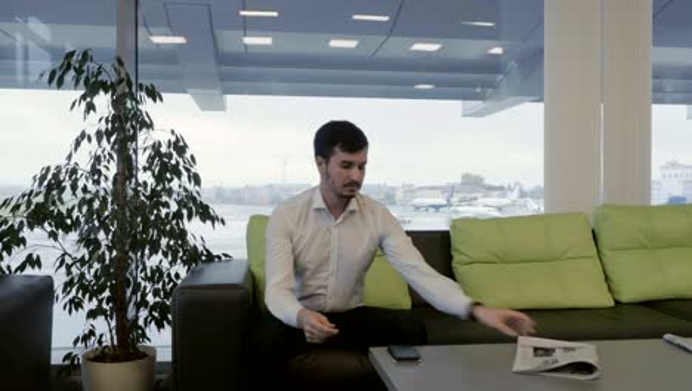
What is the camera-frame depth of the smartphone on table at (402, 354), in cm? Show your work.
Edge pixels: (389, 353), (420, 353)
Physical size parallel to the image plane ≈ 8.1 cm
Size in pixels = 420 - 389 = 31 px
Focal length ≈ 640 px
Depth = focal length * physical size / size in pixels = 640 * 8.1 / 31 = 167.2 cm
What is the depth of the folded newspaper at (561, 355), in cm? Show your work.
Edge pixels: (514, 355), (599, 364)
Physical size parallel to the image plane ≈ 21.1 cm
Size in pixels = sqrt((599 - 514)^2 + (364 - 355)^2) = 85 px
Depth = focal length * physical size / size in pixels = 640 * 21.1 / 85 = 158.9 cm
